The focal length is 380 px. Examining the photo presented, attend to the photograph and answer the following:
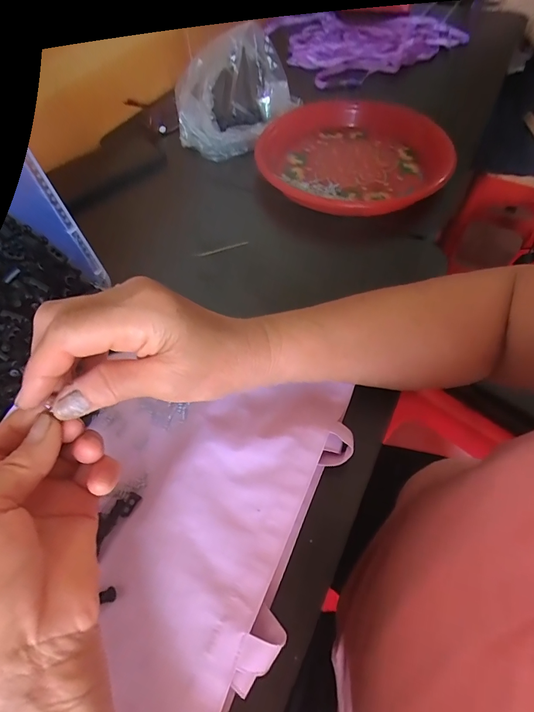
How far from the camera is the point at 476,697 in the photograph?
18.7 cm

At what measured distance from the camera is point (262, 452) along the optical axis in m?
0.268

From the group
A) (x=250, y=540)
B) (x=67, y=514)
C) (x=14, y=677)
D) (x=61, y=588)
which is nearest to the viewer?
(x=14, y=677)

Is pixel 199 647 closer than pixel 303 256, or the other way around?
pixel 199 647

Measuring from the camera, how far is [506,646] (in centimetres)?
18.6

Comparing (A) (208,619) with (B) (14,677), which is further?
(A) (208,619)

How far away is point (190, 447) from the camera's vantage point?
27.5 centimetres

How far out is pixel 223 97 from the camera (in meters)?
0.508

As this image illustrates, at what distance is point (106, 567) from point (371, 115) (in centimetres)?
60.2

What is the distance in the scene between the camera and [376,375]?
10.97 inches

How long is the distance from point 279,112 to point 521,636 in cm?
58.1

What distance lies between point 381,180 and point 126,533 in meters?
0.458

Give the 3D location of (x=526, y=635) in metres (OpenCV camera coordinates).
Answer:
(0.122, 0.132, 0.179)

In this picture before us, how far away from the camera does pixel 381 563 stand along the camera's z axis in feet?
1.089

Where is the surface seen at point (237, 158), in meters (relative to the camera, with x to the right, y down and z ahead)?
(-0.040, -0.265, 0.513)

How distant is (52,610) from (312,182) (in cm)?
46.4

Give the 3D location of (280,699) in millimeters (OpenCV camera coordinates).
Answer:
(7, 194, 215)

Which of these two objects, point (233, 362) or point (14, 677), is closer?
point (14, 677)

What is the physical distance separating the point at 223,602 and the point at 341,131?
565 mm

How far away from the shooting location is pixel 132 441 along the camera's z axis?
0.303 meters

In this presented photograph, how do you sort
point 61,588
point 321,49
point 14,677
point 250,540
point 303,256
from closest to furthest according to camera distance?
point 14,677
point 61,588
point 250,540
point 303,256
point 321,49

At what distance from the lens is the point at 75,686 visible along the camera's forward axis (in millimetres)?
155

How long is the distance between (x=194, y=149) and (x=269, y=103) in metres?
0.113
